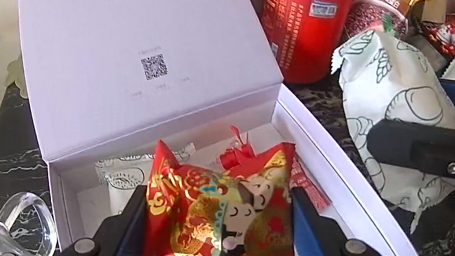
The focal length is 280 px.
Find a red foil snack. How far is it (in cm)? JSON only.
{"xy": [202, 214], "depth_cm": 9.6}
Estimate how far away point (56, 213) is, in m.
0.167
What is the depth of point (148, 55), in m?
0.227
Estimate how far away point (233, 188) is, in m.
0.099
